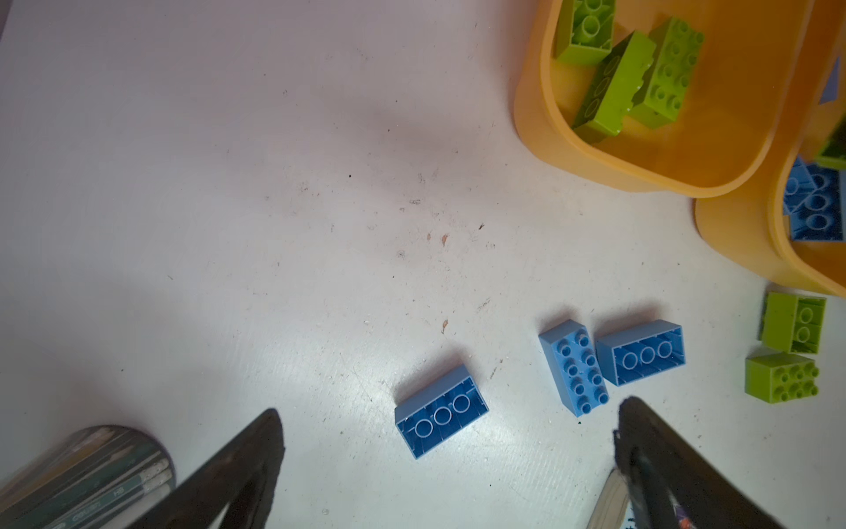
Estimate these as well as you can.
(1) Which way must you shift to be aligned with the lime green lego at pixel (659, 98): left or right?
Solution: To reach the lime green lego at pixel (659, 98), the hand has to go right.
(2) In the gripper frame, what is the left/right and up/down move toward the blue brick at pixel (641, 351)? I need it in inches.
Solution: The alignment correction needed for the blue brick at pixel (641, 351) in the gripper's own frame is 6.9 inches right and 3.1 inches down.
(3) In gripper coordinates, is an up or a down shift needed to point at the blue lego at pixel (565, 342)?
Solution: In the gripper's frame, pointing straight at the blue lego at pixel (565, 342) requires the gripper to move down.
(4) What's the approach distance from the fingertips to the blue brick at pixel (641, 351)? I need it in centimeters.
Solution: The blue brick at pixel (641, 351) lies ahead of the gripper tips, along the gripper axis, by 11.8 centimeters.
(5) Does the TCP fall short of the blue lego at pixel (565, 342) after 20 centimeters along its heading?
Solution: no
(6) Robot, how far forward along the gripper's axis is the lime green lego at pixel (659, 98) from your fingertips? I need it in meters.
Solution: The along-axis distance from the fingertips to the lime green lego at pixel (659, 98) works out to 0.187 meters.
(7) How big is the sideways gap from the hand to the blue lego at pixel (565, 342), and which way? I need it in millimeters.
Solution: To be in line with the blue lego at pixel (565, 342), the fingertips should slide 110 millimeters right.
